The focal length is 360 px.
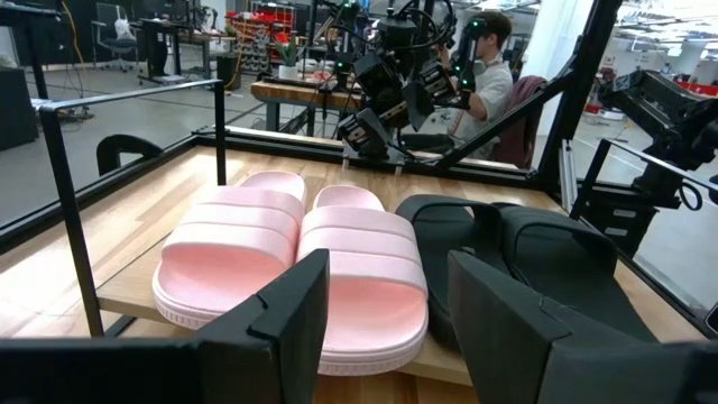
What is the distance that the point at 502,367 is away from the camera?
7.1 centimetres

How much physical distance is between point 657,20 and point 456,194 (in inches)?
195.44

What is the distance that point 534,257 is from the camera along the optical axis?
0.32m

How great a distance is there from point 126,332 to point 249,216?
0.14 m

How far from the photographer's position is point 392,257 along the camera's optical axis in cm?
24.6

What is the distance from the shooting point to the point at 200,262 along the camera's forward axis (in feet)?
0.84

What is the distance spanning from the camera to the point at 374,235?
26.1 cm

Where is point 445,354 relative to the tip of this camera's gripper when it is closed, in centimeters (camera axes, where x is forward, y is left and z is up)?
(14.0, -4.8, -8.4)

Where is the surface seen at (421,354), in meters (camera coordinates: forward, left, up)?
(0.247, -0.041, -0.102)

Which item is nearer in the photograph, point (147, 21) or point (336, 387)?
point (336, 387)

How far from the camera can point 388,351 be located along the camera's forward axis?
20.4 cm

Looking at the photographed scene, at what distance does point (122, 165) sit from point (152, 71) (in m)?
5.51

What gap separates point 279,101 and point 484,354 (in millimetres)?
1798

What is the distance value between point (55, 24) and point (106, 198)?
167.90 inches

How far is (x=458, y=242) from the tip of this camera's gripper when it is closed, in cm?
23.2

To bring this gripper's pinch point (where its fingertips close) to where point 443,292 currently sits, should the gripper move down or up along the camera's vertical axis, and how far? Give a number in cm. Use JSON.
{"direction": "down", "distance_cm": 4.5}

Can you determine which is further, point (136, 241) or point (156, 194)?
point (156, 194)

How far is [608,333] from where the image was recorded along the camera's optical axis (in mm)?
59

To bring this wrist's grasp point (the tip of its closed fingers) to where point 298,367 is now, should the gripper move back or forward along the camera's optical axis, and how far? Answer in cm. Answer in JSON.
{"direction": "back", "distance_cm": 3.4}

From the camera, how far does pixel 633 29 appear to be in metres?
4.06

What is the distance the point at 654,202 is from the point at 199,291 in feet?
2.95

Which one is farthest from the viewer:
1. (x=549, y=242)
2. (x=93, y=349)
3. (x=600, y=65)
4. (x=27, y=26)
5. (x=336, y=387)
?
(x=27, y=26)

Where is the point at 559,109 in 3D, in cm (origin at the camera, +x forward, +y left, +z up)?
(69.6, -38.2, 18.5)

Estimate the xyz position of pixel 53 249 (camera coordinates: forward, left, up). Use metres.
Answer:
(0.377, 0.323, -0.047)

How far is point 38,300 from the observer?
12.25 inches

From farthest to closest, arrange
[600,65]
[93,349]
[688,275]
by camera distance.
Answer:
1. [688,275]
2. [600,65]
3. [93,349]
